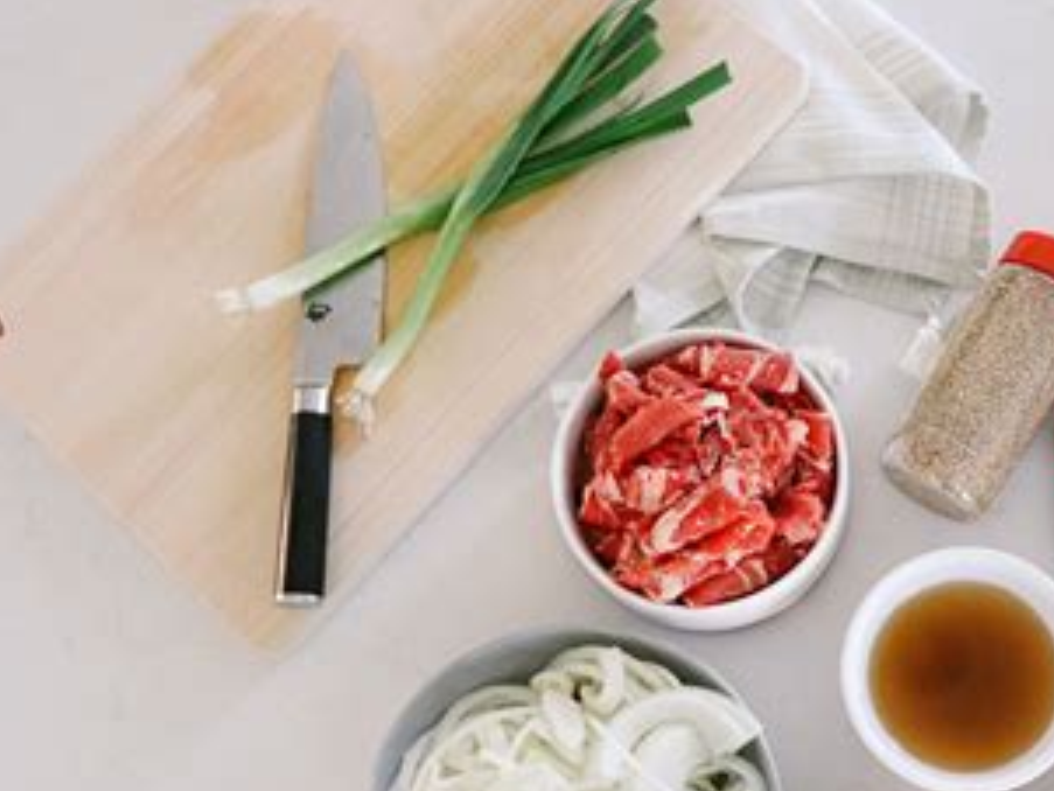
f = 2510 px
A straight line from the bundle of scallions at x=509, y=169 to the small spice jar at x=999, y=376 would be 0.3 m long.
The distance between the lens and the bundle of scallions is 1.5 m.
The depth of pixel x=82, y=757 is 1.5 m.
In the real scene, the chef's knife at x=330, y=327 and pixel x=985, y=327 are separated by 0.4 m, point to point.
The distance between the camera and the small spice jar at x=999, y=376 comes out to 1.4 m.
